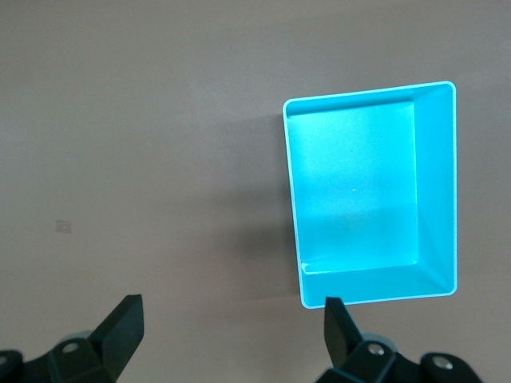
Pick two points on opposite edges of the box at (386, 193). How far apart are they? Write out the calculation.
Physical span ≈ 25.5 cm
Opposite edges: (292, 203), (456, 187)
Span in the image = √((456 − 292)² + (203 − 187)²) = 165 px
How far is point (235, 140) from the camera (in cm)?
54.3
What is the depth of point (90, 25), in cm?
51.7
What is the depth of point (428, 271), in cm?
53.5
